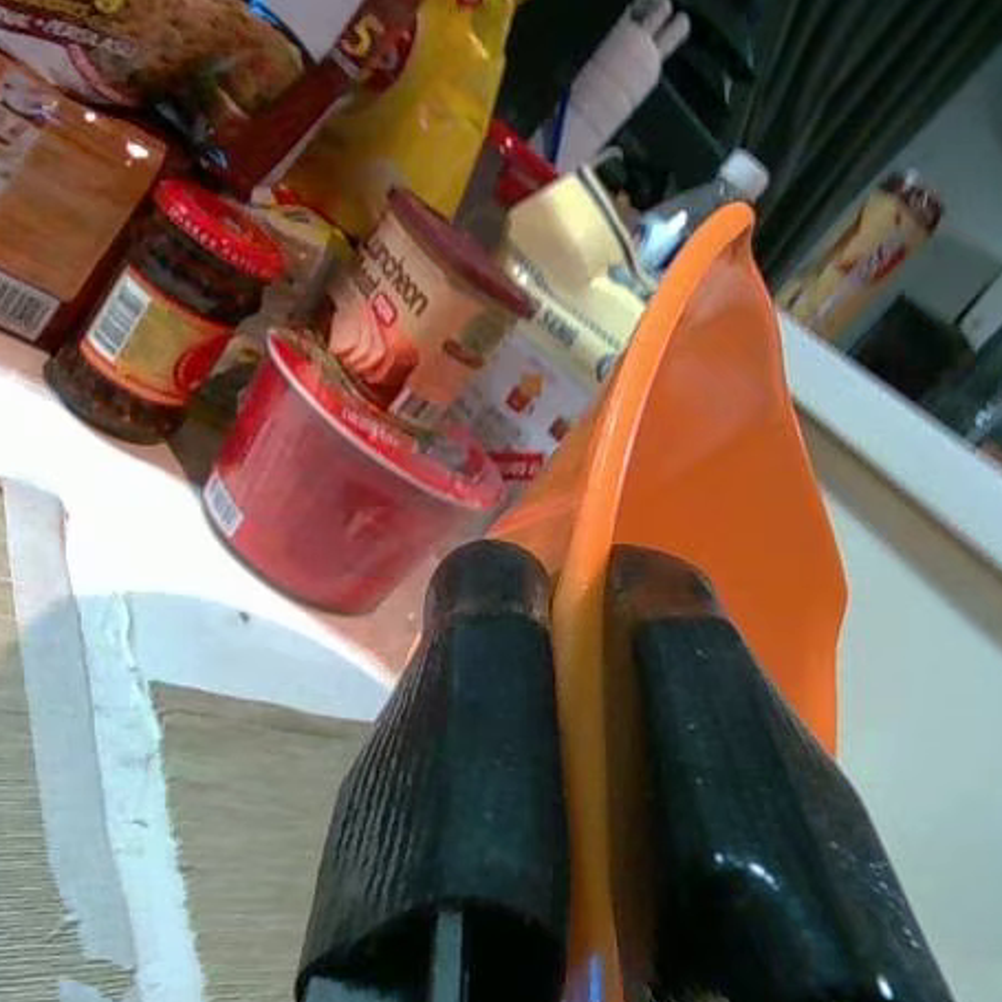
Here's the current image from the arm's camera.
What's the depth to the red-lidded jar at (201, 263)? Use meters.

0.379 m

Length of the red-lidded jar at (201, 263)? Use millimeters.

119 mm

